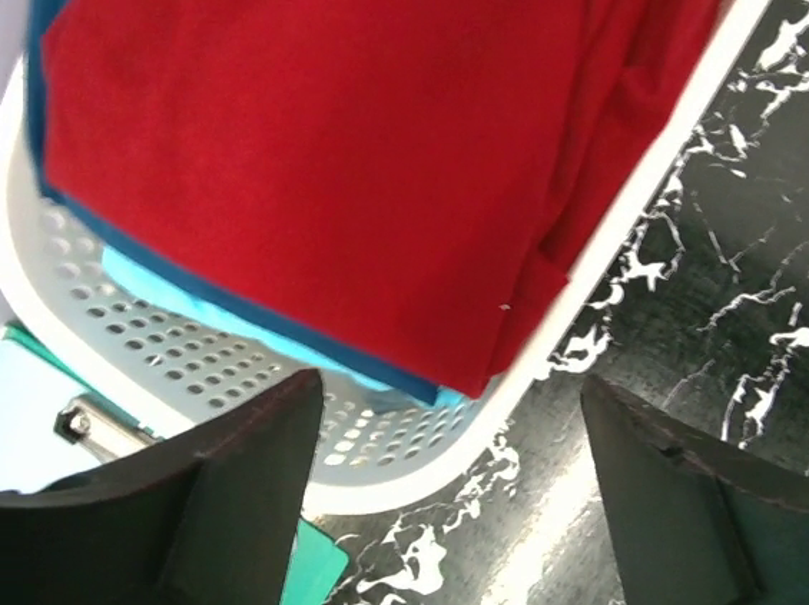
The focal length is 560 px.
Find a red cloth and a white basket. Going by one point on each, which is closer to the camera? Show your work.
Red cloth: pixel (387, 152), depth: about 18.2 cm
White basket: pixel (173, 372), depth: about 25.3 cm
Compare the depths: 18.2 < 25.3
Closer to the camera: red cloth
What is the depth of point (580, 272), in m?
0.20
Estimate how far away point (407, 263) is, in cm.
18.5
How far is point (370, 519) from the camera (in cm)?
31.1
